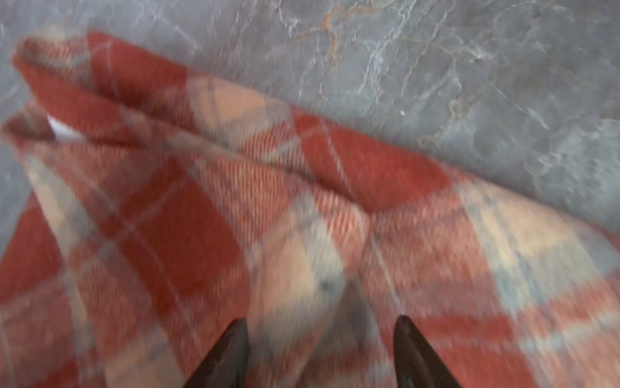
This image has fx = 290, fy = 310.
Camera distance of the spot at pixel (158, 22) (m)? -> 0.179 meters
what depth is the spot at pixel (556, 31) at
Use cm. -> 13.5 centimeters
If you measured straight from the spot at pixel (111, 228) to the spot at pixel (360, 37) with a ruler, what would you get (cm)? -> 15.2 centimeters
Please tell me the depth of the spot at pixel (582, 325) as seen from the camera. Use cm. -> 9.2 centimeters
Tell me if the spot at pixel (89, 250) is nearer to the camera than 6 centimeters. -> No
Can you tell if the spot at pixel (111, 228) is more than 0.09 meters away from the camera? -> Yes
